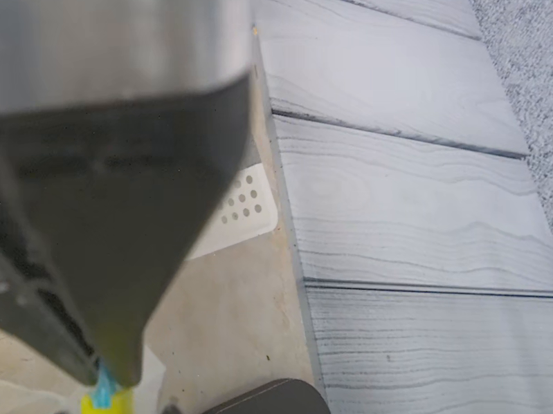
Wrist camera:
Distance of the spot at (x=403, y=285) from the lens? Depth: 22.8 in.
Determine whether the spot at (x=443, y=175) is located at a distance greater than 9 in from the camera. yes
Is distance camera to the spot at (x=523, y=57) smaller than 10 in? no
How far do you reckon the spot at (x=308, y=278) is from the spot at (x=523, y=57)? Best guess: 12.1 in.
